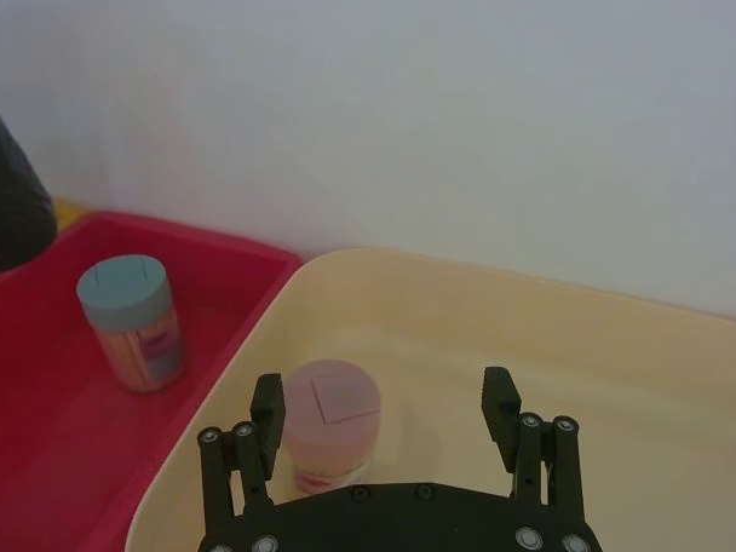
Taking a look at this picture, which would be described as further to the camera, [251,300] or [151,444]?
[251,300]

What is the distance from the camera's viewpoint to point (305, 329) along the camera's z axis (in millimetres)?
324

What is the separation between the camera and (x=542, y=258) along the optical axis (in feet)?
0.993

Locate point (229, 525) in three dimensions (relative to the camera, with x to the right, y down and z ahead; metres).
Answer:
(-0.030, 0.055, 0.103)

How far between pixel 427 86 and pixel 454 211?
0.078 metres

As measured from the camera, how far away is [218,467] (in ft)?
0.438

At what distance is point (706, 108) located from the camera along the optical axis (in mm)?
228

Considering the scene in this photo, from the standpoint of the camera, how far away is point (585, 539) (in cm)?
9.8

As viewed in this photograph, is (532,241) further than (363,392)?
Yes

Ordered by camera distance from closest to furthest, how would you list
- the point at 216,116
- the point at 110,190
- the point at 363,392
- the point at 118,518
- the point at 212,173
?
1. the point at 118,518
2. the point at 363,392
3. the point at 216,116
4. the point at 212,173
5. the point at 110,190

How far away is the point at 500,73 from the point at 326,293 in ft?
0.571

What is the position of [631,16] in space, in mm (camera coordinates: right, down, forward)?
(120, -118, 217)

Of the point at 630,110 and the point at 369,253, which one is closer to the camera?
the point at 630,110

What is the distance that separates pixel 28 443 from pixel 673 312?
400mm

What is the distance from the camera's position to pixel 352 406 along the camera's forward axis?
22.1 centimetres

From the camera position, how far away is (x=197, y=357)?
334mm

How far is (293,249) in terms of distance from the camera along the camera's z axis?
0.355 meters

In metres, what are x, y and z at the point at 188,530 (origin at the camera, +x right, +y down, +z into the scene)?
(-0.077, 0.110, 0.200)

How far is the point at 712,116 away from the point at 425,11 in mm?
148

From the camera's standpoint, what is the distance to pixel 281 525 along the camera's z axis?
0.102 metres

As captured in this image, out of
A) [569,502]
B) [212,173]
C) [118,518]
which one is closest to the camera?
[569,502]

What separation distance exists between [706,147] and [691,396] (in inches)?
6.87

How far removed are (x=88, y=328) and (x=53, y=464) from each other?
4.23 inches
